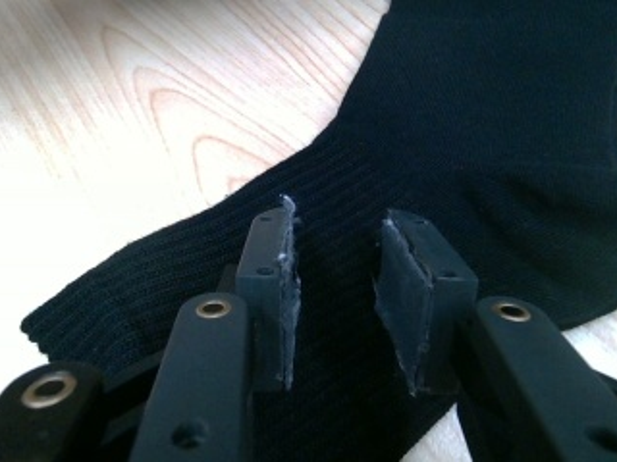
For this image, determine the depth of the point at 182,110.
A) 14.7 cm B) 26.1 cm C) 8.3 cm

A)

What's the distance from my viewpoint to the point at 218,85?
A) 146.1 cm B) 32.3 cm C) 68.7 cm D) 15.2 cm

D)

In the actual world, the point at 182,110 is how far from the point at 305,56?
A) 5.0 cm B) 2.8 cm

A)

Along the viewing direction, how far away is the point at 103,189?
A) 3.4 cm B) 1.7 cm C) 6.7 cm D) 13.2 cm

D)

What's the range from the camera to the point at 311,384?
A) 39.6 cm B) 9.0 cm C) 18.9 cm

B)

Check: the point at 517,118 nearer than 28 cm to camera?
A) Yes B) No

A)

